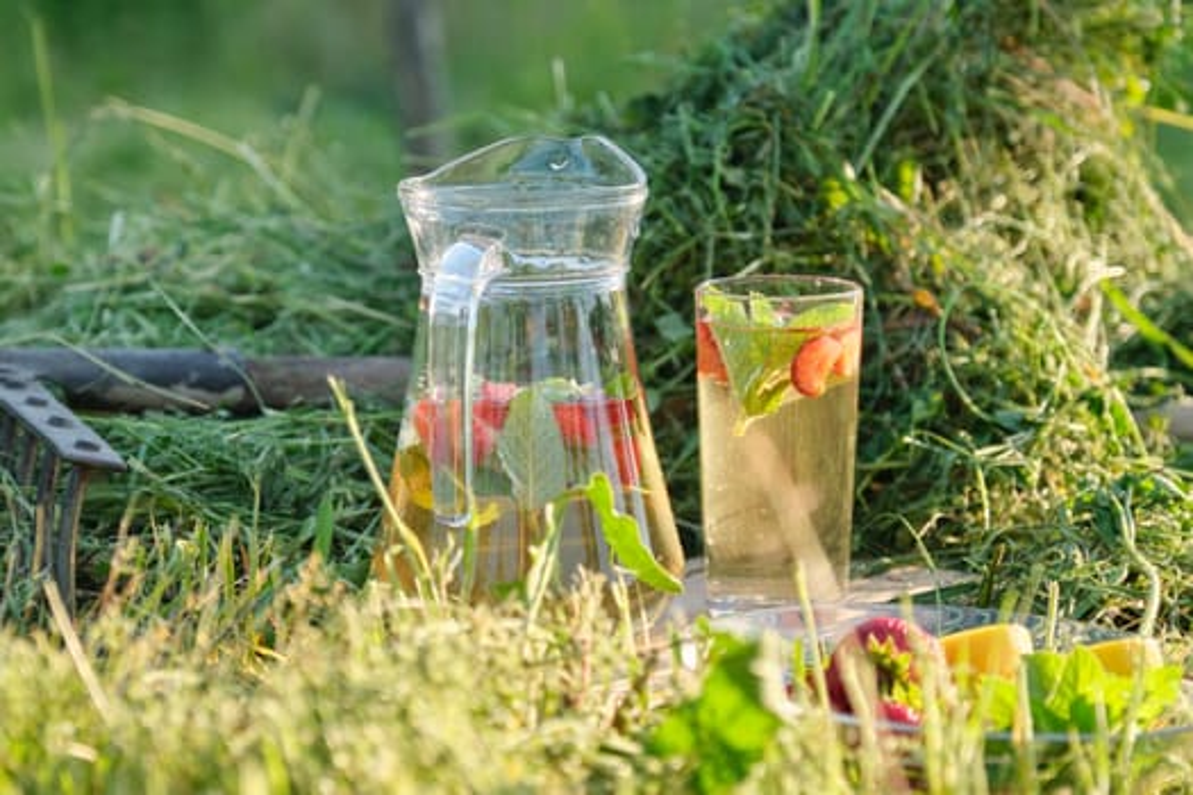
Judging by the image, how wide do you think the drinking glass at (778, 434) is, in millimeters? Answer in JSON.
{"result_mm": 74}
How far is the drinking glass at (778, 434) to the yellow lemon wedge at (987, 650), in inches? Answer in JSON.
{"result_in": 7}
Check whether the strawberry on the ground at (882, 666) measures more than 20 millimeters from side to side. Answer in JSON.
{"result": true}
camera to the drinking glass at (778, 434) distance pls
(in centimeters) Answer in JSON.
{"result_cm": 132}
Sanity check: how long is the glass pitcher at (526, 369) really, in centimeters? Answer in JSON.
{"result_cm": 20}
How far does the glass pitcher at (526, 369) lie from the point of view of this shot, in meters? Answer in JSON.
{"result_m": 1.26}
